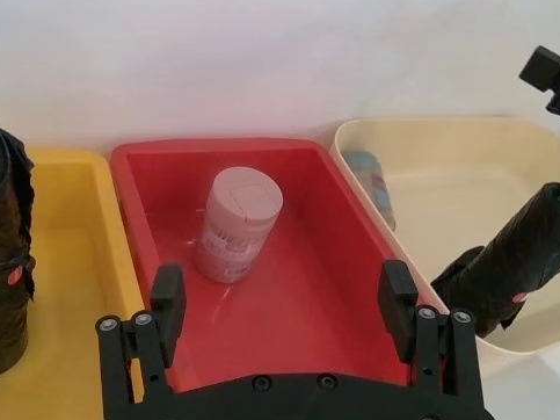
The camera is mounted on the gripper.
Who's closer to the camera, the spot at x=249, y=275 or the spot at x=328, y=8? -> spot at x=328, y=8
Who's closer to the camera, the spot at x=356, y=312 or the spot at x=58, y=325? -> spot at x=58, y=325
From where this photo was taken, how far away is the spot at x=421, y=8 (m)? No need to be exact. Leave out the unit. -> 0.38
In this picture, how far from the camera is the spot at x=299, y=337 (m)? No need to be exact. Leave out the unit. -> 0.37
What's the camera depth reading for the spot at x=168, y=205 (m)? No need to be exact. Leave out the unit. -> 0.39
How much is the distance from the spot at x=249, y=275 to the spot at x=299, y=337 (m)? No need to be exact. Leave out the unit. -> 0.07
Roughly how far is the spot at x=168, y=205 from the spot at x=58, y=325 in the actual scene (m)? No need to be exact. Leave out the unit. -> 0.13
